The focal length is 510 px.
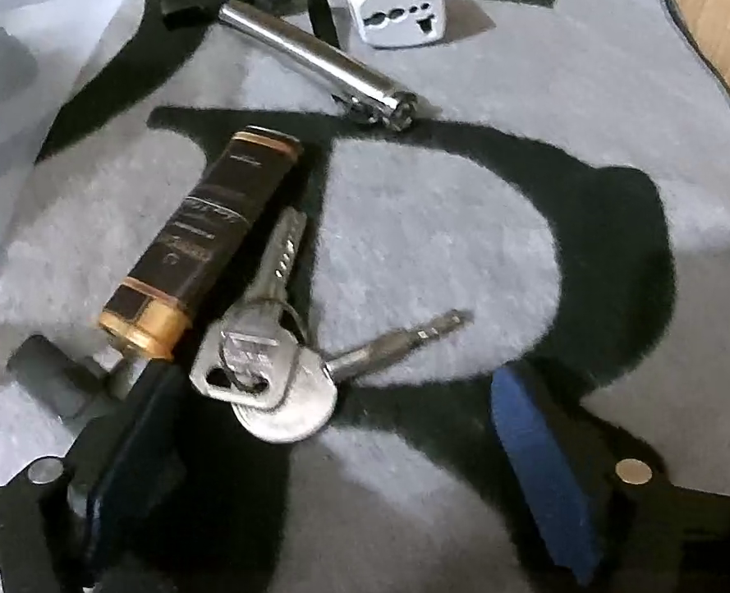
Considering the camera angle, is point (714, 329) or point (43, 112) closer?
point (714, 329)

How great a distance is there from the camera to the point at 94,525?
0.212ft

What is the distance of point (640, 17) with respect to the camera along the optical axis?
21.5cm

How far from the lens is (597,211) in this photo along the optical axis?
15.1 centimetres

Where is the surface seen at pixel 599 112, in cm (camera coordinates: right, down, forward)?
(9.4, -7.0, 17.6)

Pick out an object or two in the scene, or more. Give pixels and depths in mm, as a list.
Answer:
- grey mat (718, 157): 163 mm

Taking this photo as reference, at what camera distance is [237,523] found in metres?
0.104

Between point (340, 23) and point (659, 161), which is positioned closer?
point (659, 161)

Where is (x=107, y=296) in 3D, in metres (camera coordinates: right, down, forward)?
(-0.074, 0.001, 0.132)

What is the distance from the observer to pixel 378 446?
0.115 metres

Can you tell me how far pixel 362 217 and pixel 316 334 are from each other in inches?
1.57

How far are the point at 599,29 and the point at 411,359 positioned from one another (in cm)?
20.1

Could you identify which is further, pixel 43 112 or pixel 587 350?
pixel 43 112

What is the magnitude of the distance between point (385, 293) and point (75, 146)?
0.129m

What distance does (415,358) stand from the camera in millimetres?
126

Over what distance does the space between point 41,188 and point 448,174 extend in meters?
0.143

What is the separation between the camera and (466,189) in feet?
0.507

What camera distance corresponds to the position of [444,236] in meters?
0.145
